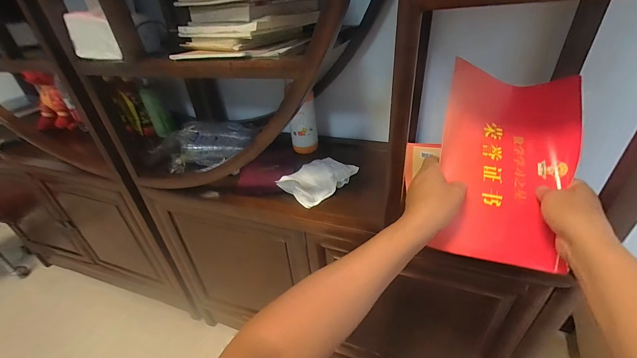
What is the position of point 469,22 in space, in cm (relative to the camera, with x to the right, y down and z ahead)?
(30.8, -32.0, 58.6)

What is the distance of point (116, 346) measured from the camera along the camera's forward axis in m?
1.218

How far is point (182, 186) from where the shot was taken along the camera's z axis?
0.641 meters

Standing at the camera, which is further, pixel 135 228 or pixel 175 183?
pixel 135 228

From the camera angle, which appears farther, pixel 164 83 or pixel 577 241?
pixel 164 83

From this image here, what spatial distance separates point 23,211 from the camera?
3.901ft

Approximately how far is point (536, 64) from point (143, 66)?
0.745 meters

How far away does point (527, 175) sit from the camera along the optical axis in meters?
0.413

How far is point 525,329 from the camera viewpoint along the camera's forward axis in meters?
0.508

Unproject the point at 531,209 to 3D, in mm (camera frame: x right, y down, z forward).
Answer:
(291, 42, 393)

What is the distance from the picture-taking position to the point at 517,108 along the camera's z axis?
436 millimetres

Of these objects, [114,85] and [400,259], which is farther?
[114,85]

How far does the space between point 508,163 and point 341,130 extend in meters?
0.469

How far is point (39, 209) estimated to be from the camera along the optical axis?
4.050 feet

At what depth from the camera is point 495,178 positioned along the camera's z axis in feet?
1.357

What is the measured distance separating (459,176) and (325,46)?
257 millimetres

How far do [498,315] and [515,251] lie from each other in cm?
19.6

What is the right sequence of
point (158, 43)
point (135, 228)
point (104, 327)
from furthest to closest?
point (104, 327) > point (135, 228) > point (158, 43)

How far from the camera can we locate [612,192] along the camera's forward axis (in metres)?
0.348

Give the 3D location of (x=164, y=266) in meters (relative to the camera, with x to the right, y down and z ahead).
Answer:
(-0.540, 0.308, 1.008)

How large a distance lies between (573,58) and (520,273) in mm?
414

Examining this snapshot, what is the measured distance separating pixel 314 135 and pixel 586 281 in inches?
22.98

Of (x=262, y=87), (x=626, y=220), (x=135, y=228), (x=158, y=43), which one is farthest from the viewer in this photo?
(x=262, y=87)
